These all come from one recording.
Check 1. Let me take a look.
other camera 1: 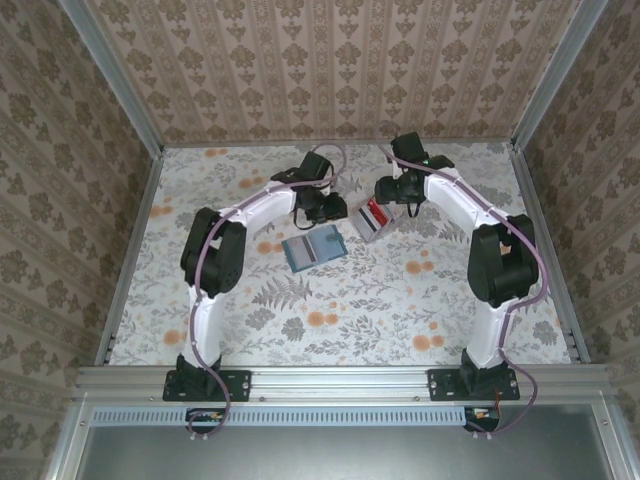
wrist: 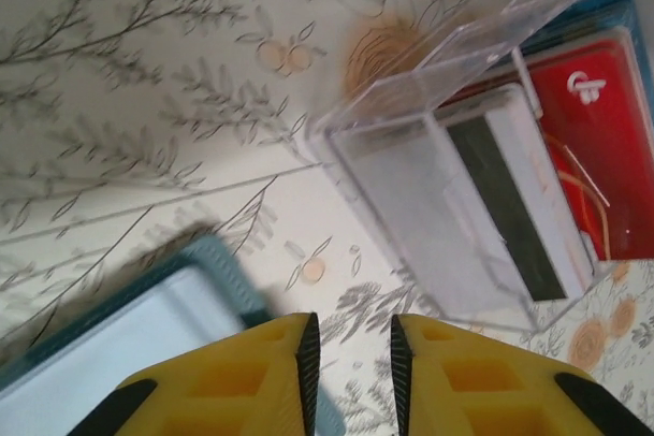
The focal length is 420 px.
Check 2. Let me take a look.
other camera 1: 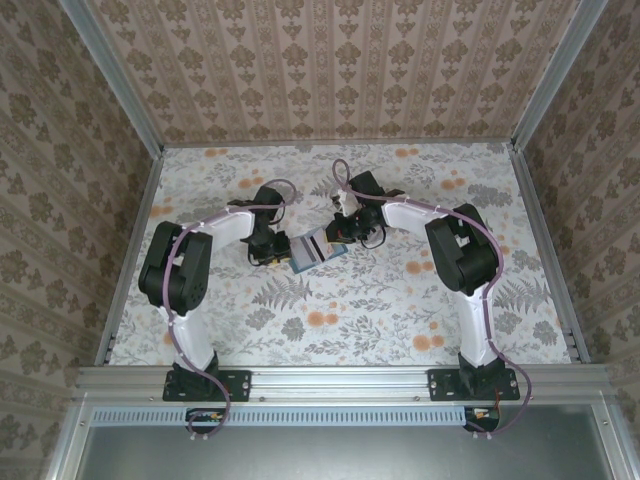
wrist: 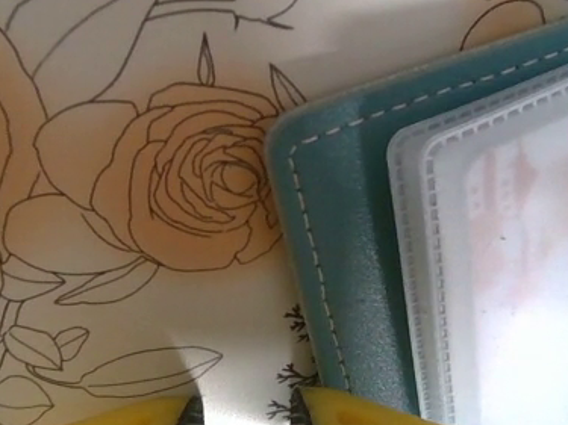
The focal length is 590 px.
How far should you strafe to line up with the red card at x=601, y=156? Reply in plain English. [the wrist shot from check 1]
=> Best guess: 3.1 inches to the right.
